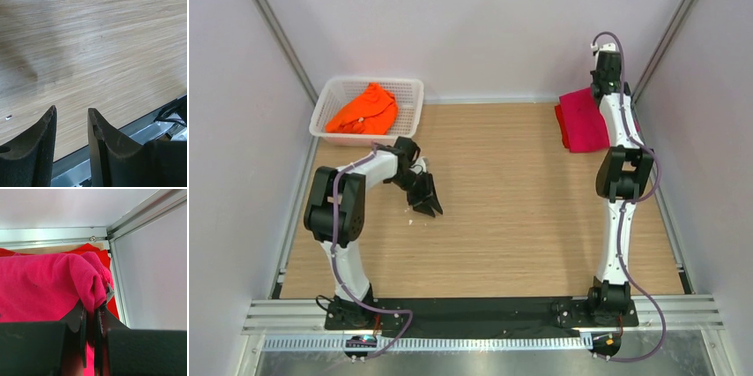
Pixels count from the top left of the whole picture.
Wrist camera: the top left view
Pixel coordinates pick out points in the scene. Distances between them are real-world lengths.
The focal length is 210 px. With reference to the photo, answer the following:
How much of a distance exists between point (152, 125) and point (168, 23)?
1.507 feet

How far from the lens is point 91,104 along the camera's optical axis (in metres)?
0.231

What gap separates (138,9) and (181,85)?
0.327 metres

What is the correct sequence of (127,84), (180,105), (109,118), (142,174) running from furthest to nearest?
(180,105)
(109,118)
(127,84)
(142,174)

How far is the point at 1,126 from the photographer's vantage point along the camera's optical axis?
16.0 cm

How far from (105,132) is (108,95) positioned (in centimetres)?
14.5

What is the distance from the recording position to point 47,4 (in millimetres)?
94

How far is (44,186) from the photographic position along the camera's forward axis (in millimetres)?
81

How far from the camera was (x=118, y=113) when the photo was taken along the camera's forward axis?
0.329 m

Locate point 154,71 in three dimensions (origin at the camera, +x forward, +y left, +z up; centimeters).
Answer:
(26.1, -7.6, 2.7)

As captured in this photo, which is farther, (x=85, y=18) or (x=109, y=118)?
(x=109, y=118)

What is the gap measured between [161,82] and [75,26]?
231 millimetres

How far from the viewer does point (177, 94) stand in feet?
1.560

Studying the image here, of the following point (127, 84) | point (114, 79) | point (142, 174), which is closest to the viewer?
point (142, 174)

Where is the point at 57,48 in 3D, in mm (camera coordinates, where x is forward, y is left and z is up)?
(124, 22, 27)

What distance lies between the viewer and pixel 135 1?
129 mm

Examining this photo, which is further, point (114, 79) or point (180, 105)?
point (180, 105)

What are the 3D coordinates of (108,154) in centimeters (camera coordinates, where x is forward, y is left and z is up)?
(6.2, -0.4, -1.8)

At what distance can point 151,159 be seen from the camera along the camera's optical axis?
3.8 cm

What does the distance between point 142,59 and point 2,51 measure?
14.5 centimetres

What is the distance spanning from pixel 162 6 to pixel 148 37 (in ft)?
0.106

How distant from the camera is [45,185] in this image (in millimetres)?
86

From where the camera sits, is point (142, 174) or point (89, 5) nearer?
point (142, 174)
